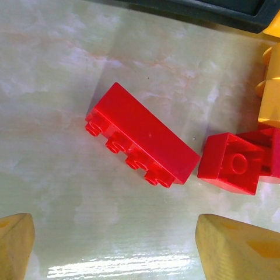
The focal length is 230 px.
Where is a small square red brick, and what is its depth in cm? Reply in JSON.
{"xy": [231, 164], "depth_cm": 14.5}
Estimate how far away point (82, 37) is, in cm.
15.0
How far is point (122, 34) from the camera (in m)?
0.16
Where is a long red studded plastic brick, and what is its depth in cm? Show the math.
Pixel: (141, 143)
Endpoints: (98, 102), (186, 179)
Span in the image = √((186 − 98)² + (179 − 102)²) = 117 px
Actual span ≈ 6.3 cm
Depth = focal length × actual span ÷ span in the image = 230 × 6.3 ÷ 117 = 12.4 cm
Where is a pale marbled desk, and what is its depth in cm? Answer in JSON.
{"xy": [13, 87], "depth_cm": 13.4}
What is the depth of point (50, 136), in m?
0.14
